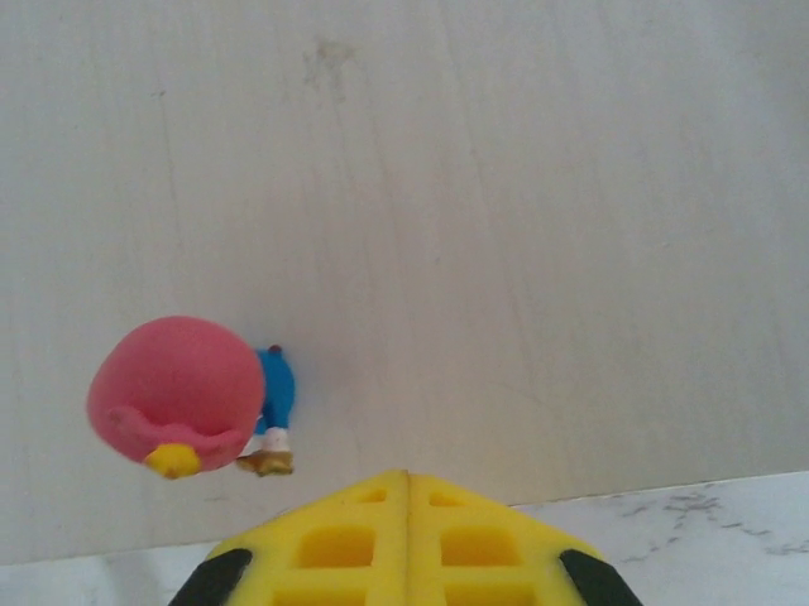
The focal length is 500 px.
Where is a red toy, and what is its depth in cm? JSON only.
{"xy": [177, 393], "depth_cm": 8.3}
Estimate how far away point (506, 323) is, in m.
0.10
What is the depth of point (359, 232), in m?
0.12
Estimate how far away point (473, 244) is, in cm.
10.8
